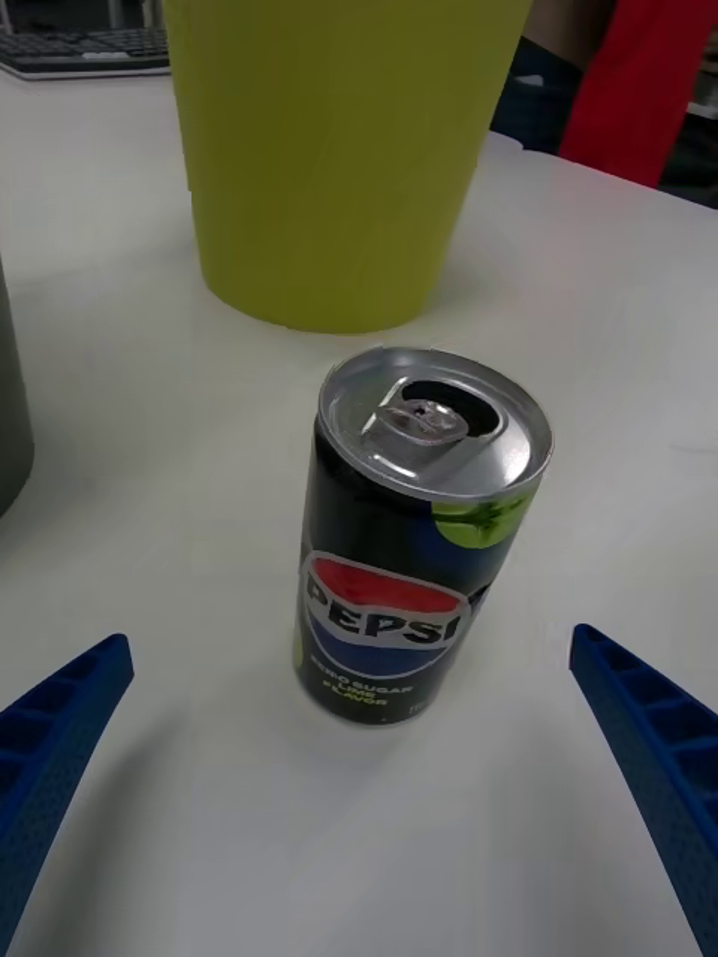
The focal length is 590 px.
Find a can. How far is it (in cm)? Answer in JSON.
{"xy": [415, 489], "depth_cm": 11.3}
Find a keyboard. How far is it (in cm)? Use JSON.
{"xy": [74, 54], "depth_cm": 68.1}
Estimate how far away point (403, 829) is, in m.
0.163
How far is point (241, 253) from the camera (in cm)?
32.1
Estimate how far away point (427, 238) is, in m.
0.328
